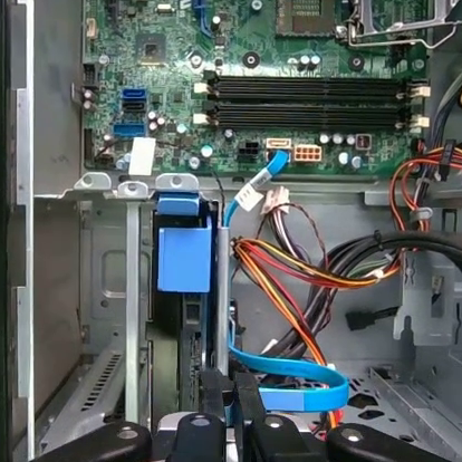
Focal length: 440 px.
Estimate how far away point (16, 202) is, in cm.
17.0
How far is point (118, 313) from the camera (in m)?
0.339
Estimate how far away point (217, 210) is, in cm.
18.9
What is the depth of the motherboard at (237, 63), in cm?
31.3
